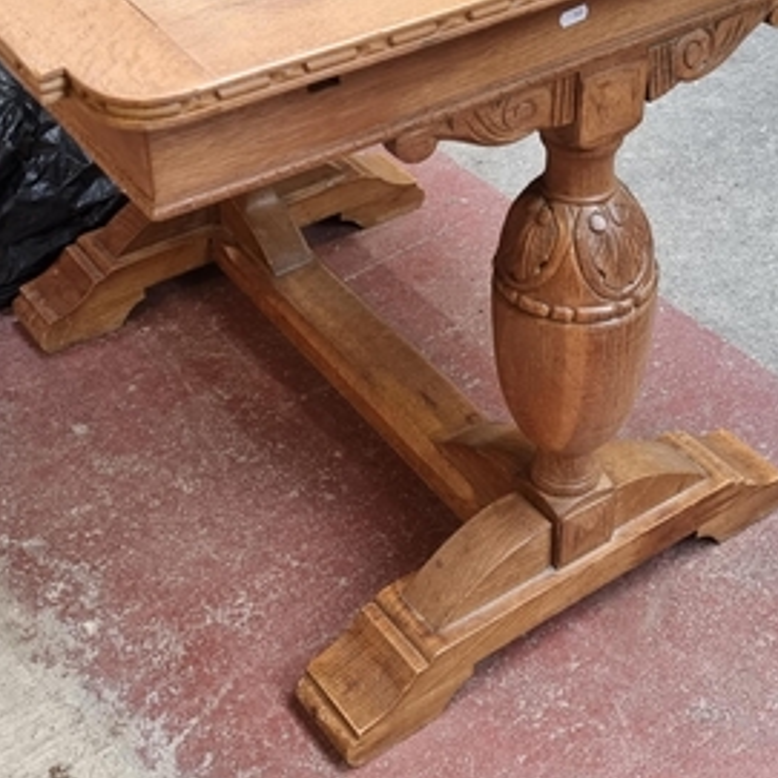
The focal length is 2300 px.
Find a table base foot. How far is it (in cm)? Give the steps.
Position in the image: (523, 581)
Edge pixels: (305, 707), (747, 449)
Size in the image = √((747 - 305)² + (707 - 449)²) = 512 px
Real size ≈ 48.6 cm
Depth = focal length × real size / size in the image = 2300 × 48.6 / 512 = 218.3 cm
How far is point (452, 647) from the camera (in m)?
2.15
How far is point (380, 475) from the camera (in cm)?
245.9
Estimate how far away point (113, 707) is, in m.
2.21
